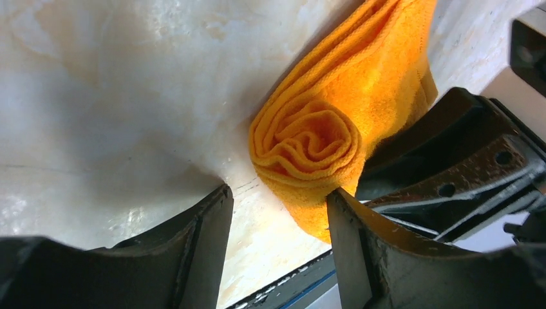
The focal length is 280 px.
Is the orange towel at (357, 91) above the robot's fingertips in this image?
yes
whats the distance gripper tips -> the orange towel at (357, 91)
7.1 centimetres
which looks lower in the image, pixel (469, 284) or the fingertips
pixel (469, 284)
